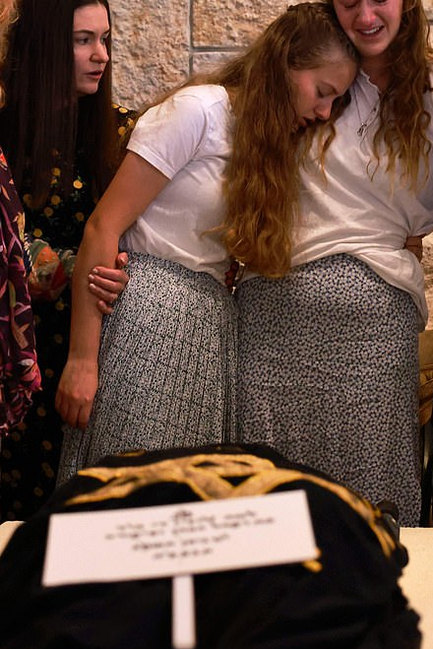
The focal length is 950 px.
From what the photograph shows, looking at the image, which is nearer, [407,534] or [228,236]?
[407,534]

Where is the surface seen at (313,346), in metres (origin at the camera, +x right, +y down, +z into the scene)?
(0.22, 0.05, 2.11)

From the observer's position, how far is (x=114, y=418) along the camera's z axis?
6.62 feet

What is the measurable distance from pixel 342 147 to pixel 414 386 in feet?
1.86

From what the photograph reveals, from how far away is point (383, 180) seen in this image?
2140 millimetres

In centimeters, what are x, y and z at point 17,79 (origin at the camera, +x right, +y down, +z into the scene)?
(-46, -56, 223)

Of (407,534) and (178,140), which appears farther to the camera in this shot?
(178,140)

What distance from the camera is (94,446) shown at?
2.02m

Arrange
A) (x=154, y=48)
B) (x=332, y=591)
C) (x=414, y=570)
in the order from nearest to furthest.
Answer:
(x=332, y=591), (x=414, y=570), (x=154, y=48)

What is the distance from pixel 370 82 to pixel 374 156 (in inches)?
7.2

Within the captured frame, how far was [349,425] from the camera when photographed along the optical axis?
211cm

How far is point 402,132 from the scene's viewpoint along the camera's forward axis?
2.11 metres

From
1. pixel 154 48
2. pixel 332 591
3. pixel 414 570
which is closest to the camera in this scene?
pixel 332 591

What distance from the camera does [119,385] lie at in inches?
79.9

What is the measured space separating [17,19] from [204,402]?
0.99m

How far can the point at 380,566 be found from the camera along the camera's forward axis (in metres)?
0.96

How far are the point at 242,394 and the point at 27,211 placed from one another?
657mm

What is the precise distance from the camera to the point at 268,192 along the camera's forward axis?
2.07 metres

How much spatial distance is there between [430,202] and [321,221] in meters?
0.28

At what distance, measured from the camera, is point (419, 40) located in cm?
213

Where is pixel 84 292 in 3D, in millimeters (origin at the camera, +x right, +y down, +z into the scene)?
(-286, -70, 2073)

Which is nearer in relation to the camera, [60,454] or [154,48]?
[60,454]

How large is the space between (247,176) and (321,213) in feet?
0.63
